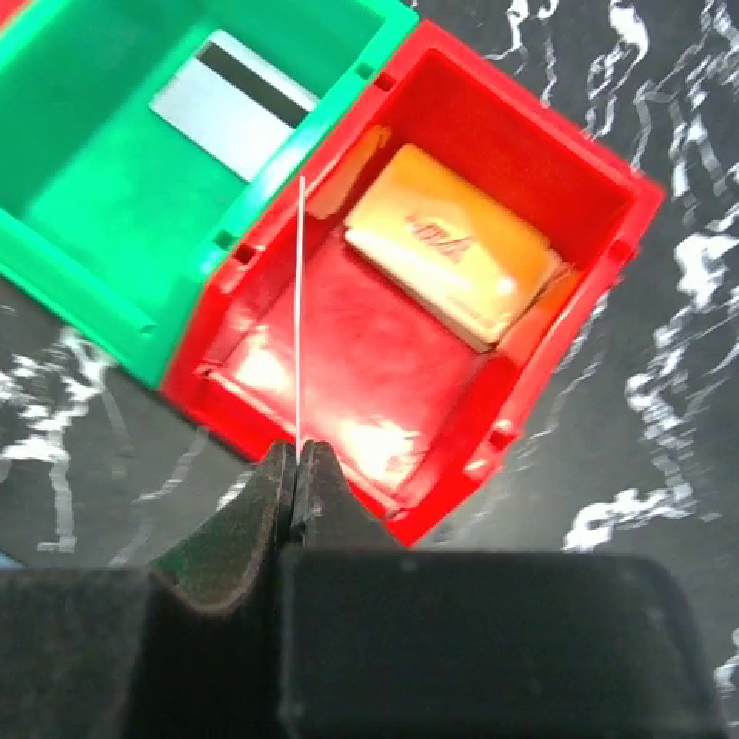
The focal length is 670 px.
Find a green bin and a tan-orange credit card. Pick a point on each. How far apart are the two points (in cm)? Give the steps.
Green bin: at (103, 211), depth ≈ 31.7 cm
Tan-orange credit card: at (465, 254), depth ≈ 31.6 cm
Offset in the image plane ≈ 17.3 cm
Depth offset = 31.7 − 31.6 = 0.1 cm
Straight-line distance = √(offset in the image plane² + depth offset²) = √(17.3² + 0.1²) = 17.3 cm
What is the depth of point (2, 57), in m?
0.24
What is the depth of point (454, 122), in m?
0.29
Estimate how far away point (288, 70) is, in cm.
33.2
